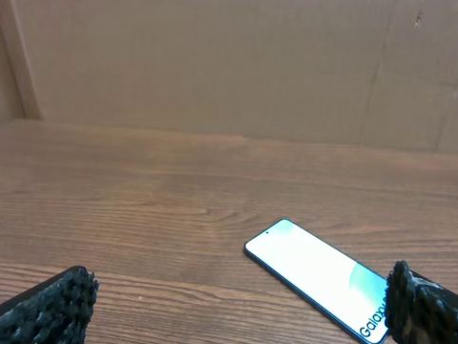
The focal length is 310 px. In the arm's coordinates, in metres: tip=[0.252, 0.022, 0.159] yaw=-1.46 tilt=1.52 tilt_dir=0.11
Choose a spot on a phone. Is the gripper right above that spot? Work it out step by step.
Phone: pixel (337, 285)
Where the gripper would land: below the picture
Gap right in the picture ~ 0.100 m
Gap up in the picture ~ 0.142 m
Picture right, in the arm's axes = (cos(yaw), sin(yaw)) = (cos(-1.46), sin(-1.46)) = (0.111, -0.994)
Picture up, in the arm's axes = (-sin(yaw), cos(yaw)) = (0.994, 0.111)
Move = gap right * picture right + gap up * picture up = 0.100 * (0.111, -0.994) + 0.142 * (0.994, 0.111) = (0.152, -0.084) m
New position = tip + move = (0.252, 0.022) + (0.152, -0.084) = (0.404, -0.062) m
Length of the move = sqrt(0.152**2 + (-0.084)**2) = 0.174 m
Lined up (within 0.02 m)? 0.174 >= 0.02, so no
